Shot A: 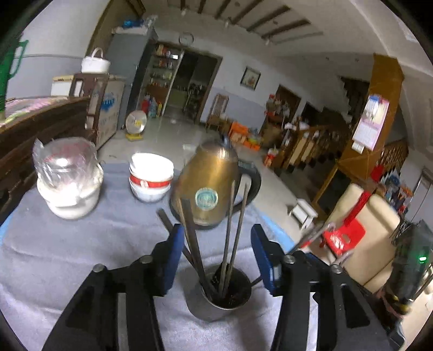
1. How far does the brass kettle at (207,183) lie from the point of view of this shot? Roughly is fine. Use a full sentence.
From where the picture was taken, the brass kettle at (207,183) is about 14 in away.
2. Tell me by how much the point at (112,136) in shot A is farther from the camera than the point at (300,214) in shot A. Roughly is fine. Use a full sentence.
Along the optical axis, the point at (112,136) in shot A is offset behind the point at (300,214) in shot A by 11 in.
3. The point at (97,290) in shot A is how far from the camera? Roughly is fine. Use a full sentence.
As far as I can tell, the point at (97,290) in shot A is 2 in from the camera.
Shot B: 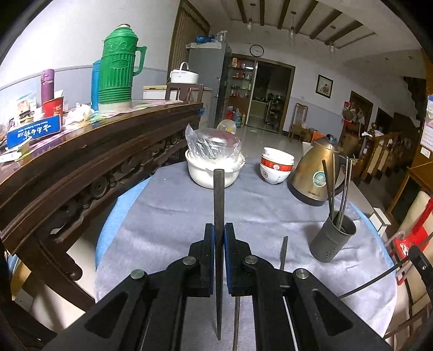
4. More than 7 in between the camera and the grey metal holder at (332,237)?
yes
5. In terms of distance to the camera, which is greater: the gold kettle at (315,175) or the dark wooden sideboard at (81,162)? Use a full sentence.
As for the gold kettle at (315,175) and the dark wooden sideboard at (81,162), the farther away is the gold kettle.
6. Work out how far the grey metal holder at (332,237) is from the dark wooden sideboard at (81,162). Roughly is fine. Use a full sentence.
Going straight from the grey metal holder at (332,237) to the dark wooden sideboard at (81,162) covers 21 in.
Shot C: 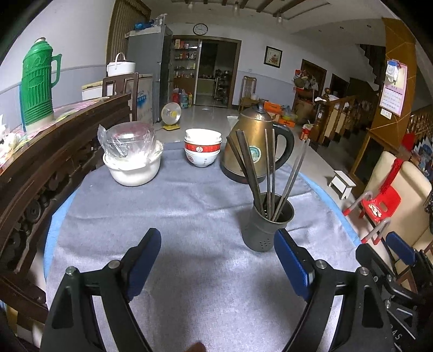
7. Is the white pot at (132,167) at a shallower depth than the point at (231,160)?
yes
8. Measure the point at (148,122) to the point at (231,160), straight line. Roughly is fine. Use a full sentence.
distance from the point at (148,122) to the point at (231,160) is roughly 86 in
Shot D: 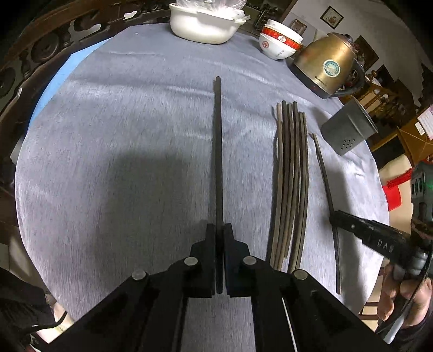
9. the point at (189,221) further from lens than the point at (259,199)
no
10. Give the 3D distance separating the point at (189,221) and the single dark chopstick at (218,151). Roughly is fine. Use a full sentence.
The actual distance between the point at (189,221) and the single dark chopstick at (218,151) is close to 3 in.
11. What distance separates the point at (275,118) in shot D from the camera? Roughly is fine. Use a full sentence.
The distance from the camera to the point at (275,118) in shot D is 8 in.
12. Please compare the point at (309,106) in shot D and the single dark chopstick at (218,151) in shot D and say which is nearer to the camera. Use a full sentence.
When the point at (309,106) in shot D and the single dark chopstick at (218,151) in shot D are compared by distance to the camera, the closer is the single dark chopstick at (218,151) in shot D.
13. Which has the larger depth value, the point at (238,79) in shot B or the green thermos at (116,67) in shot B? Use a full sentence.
Between the point at (238,79) in shot B and the green thermos at (116,67) in shot B, the object deeper in the scene is the point at (238,79) in shot B.
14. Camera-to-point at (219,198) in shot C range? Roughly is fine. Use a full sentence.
The point at (219,198) in shot C sits 17 in from the camera.
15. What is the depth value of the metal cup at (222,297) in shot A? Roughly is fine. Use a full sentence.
The picture puts the metal cup at (222,297) in shot A at a depth of 8 in.
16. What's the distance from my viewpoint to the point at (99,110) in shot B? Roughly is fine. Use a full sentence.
In camera coordinates, the point at (99,110) in shot B has a depth of 16 in.
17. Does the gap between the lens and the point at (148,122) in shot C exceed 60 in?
yes
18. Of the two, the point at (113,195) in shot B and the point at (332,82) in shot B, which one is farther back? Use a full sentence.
Of the two, the point at (113,195) in shot B and the point at (332,82) in shot B, the farther is the point at (332,82) in shot B.
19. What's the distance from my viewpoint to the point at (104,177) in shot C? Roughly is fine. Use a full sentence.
The scene depth at the point at (104,177) in shot C is 17 in.
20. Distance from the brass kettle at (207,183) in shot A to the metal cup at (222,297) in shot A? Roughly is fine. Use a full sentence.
The actual distance between the metal cup at (222,297) in shot A and the brass kettle at (207,183) in shot A is close to 9 in.
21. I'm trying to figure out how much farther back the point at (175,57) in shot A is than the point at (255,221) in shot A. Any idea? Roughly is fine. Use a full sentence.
The depth gap between the point at (255,221) in shot A and the farther point at (175,57) in shot A is 107 in.
